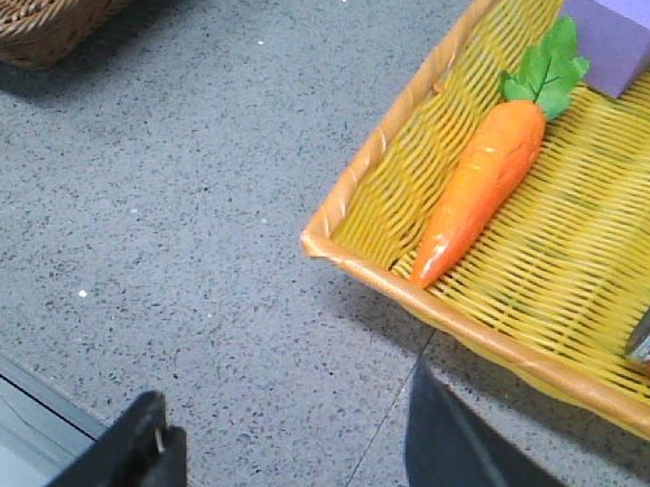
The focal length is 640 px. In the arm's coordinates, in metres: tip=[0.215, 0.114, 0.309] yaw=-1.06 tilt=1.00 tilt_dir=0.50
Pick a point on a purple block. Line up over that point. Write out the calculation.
Purple block: at (628, 5)
Spot straight below the gripper: below the picture
Gap right in the picture ≈ 0.209 m
Gap up in the picture ≈ 0.310 m
Picture right, in the arm's axes = (cos(yaw), sin(yaw)) = (cos(-1.06), sin(-1.06)) = (0.489, -0.872)
Picture up, in the arm's axes = (-sin(yaw), cos(yaw)) = (0.872, 0.489)
Move = gap right × picture right + gap up × picture up = 0.209 × (0.489, -0.872) + 0.310 × (0.872, 0.489) = (0.373, -0.031) m
Target = tip + move = (0.215, 0.114) + (0.373, -0.031) = (0.588, 0.083) m
Distance to move = √(0.373² + (-0.031)²) = 0.374 m
Lined up to begin with (within 0.02 m)? 0.374 ≥ 0.02, so no
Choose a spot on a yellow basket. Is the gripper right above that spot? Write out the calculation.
Yellow basket: at (547, 298)
Spot straight below the gripper: below the picture
Gap right in the picture ≈ 0.141 m
Gap up in the picture ≈ 0.148 m
Picture right, in the arm's axes = (cos(yaw), sin(yaw)) = (cos(-1.06), sin(-1.06)) = (0.489, -0.872)
Picture up, in the arm's axes = (-sin(yaw), cos(yaw)) = (0.872, 0.489)
Move = gap right × picture right + gap up × picture up = 0.141 × (0.489, -0.872) + 0.148 × (0.872, 0.489) = (0.198, -0.051) m
Target = tip + move = (0.215, 0.114) + (0.198, -0.051) = (0.413, 0.063) m
Distance to move = √(0.198² + (-0.051)²) = 0.204 m
Lined up (within 0.02 m)? 0.204 ≥ 0.02, so no
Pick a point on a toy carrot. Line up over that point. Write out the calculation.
Toy carrot: at (504, 146)
Spot straight below the gripper: below the picture
Gap right in the picture ≈ 0.126 m
Gap up in the picture ≈ 0.226 m
Picture right, in the arm's axes = (cos(yaw), sin(yaw)) = (cos(-1.06), sin(-1.06)) = (0.489, -0.872)
Picture up, in the arm's axes = (-sin(yaw), cos(yaw)) = (0.872, 0.489)
Move = gap right × picture right + gap up × picture up = 0.126 × (0.489, -0.872) + 0.226 × (0.872, 0.489) = (0.259, 0.001) m
Target = tip + move = (0.215, 0.114) + (0.259, 0.001) = (0.474, 0.115) m
Distance to move = √(0.259² + 0.001²) = 0.259 m
Lined up to begin with (within 0.02 m)? 0.259 ≥ 0.02, so no
